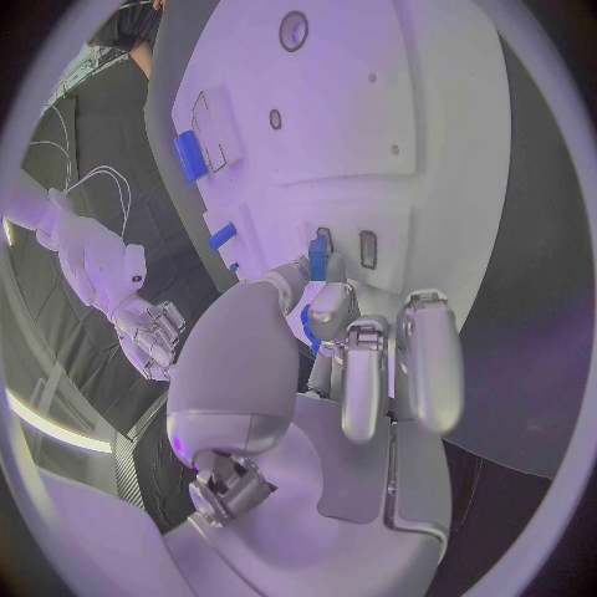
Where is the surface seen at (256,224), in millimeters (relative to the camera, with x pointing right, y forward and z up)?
(-54, 189, 73)

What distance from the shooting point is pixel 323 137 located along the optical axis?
0.271 ft

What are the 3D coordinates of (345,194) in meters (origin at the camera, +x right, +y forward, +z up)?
(0.029, 0.102, 0.057)

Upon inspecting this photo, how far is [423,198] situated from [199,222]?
0.45m

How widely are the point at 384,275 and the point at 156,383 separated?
4.407 ft

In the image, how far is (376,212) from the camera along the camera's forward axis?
0.296 feet

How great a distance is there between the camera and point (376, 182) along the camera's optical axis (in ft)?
0.28

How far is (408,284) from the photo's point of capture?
10.7cm

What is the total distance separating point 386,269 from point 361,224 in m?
0.03

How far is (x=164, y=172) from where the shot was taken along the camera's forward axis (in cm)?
36.8

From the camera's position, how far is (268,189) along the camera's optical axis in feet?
0.47

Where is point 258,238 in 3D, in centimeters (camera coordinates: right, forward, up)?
(-5.5, 20.3, 6.4)

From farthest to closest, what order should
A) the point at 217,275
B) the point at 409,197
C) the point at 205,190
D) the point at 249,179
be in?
the point at 217,275, the point at 205,190, the point at 249,179, the point at 409,197

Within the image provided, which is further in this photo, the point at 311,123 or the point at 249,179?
the point at 249,179

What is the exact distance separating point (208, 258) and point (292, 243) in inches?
17.36

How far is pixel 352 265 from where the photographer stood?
0.12m

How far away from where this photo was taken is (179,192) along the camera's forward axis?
1.170 ft

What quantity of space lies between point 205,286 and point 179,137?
1.14 meters

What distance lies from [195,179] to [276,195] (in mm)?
146

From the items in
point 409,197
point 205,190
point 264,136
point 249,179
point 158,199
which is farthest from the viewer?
point 158,199

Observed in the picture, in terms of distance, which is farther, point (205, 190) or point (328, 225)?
point (205, 190)

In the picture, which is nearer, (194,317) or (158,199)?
(158,199)

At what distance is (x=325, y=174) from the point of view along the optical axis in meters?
0.10
